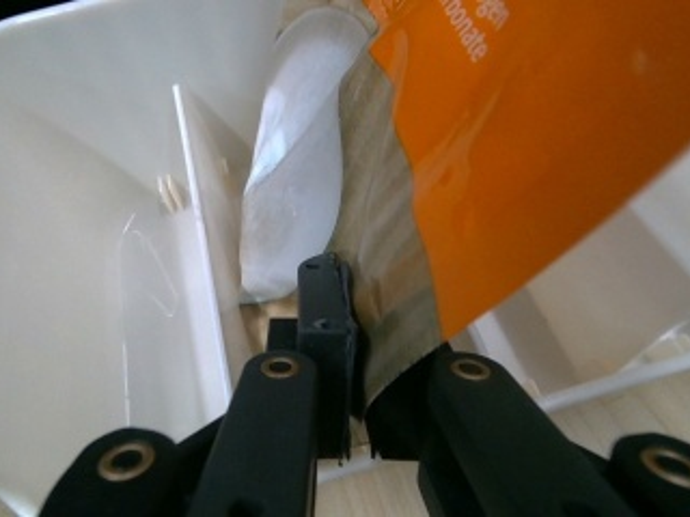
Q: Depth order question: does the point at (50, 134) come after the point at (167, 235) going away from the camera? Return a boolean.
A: false
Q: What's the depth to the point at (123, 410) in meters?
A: 0.16 m
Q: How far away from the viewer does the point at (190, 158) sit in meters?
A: 0.14 m
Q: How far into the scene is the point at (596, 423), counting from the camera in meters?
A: 0.16 m
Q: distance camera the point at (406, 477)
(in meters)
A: 0.15 m
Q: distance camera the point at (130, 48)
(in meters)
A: 0.15 m
